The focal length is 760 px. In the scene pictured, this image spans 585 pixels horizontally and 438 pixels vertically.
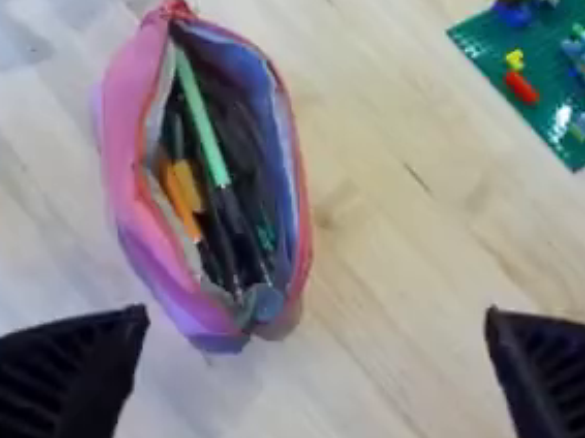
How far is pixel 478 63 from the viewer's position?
631 mm

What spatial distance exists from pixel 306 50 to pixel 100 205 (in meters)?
0.211

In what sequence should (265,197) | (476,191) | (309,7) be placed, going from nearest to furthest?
(265,197)
(476,191)
(309,7)

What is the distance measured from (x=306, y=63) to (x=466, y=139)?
139mm

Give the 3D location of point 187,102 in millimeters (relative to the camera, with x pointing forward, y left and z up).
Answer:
(491, 67, 75)

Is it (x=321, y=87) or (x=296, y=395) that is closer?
(x=296, y=395)

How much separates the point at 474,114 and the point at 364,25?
0.383 ft

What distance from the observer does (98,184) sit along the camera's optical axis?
20.46 inches

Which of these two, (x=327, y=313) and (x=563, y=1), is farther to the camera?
(x=563, y=1)

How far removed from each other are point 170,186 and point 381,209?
156 millimetres

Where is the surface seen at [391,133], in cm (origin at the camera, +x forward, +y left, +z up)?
(58.4, -7.6, 6.6)

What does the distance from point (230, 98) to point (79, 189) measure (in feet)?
0.391

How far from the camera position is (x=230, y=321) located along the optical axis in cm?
44.3

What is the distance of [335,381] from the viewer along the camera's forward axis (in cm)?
48.3

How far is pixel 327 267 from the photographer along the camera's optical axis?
520mm

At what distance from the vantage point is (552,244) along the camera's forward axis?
561 mm

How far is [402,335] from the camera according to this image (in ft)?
1.659

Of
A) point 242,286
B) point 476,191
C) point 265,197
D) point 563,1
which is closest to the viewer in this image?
point 242,286

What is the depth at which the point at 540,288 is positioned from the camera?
1.778 feet

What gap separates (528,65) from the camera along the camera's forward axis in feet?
2.090

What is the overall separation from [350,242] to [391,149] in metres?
0.089

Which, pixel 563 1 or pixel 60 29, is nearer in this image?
pixel 60 29

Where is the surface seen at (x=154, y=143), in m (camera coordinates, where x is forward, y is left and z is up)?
(0.443, 0.080, 0.043)
